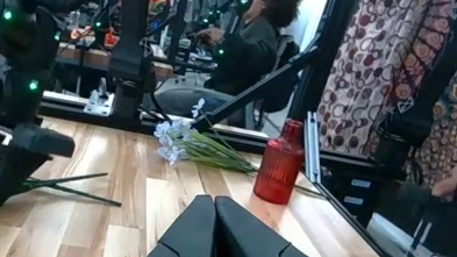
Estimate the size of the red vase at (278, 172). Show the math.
Physical span ≈ 12.8 cm
Endpoints: (270, 202), (295, 119)
Apparent span = √((295 - 270)² + (202 - 119)²) = 87 px
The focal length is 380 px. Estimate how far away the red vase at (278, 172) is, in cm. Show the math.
Depth = focal length · physical span / apparent span = 380 · 12.8 / 87 = 55.9 cm
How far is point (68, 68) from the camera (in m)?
1.820
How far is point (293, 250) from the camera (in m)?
0.072
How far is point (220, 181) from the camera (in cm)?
61.7
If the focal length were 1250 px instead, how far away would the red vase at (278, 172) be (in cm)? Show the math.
Depth = focal length · physical span / apparent span = 1250 · 12.8 / 87 = 183.9 cm
